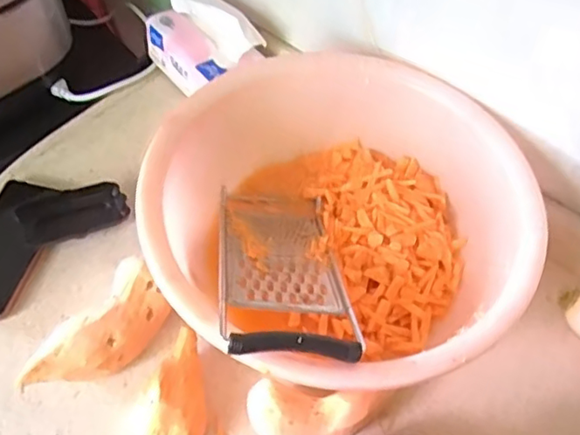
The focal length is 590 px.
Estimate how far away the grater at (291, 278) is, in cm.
54.8
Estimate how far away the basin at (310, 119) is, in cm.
58.4
